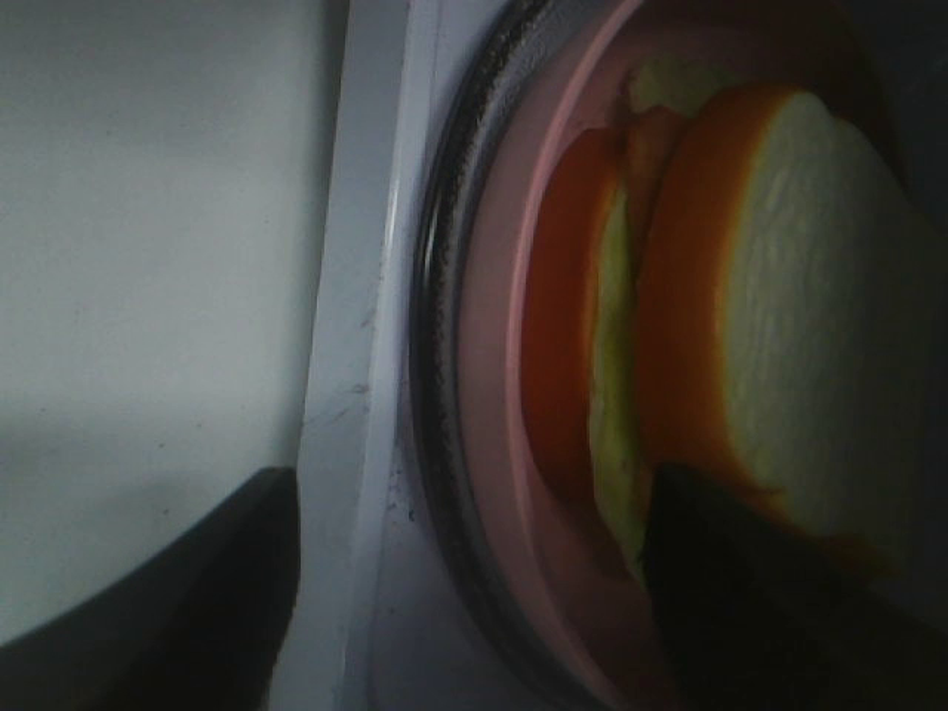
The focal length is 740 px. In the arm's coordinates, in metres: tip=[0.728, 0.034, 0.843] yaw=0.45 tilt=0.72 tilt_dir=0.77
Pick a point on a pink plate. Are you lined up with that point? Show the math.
Pink plate: pixel (496, 372)
Where the gripper would land, going straight down: (231, 406)
Gap right in the picture ≈ 0.020 m
Gap up in the picture ≈ 0.019 m
Picture right, in the arm's axes = (cos(yaw), sin(yaw)) = (cos(0.45), sin(0.45)) = (0.900, 0.435)
Picture up, in the arm's axes = (-sin(yaw), cos(yaw)) = (-0.435, 0.900)
Move = gap right * picture right + gap up * picture up = 0.020 * (0.900, 0.435) + 0.019 * (-0.435, 0.900) = (0.010, 0.026) m
Goal = tip + move = (0.728, 0.034) + (0.010, 0.026) = (0.738, 0.060) m
Length of the move = sqrt(0.010^2 + 0.026^2) = 0.028 m
Lined up (within 0.02 m)? 0.028 >= 0.02, so no
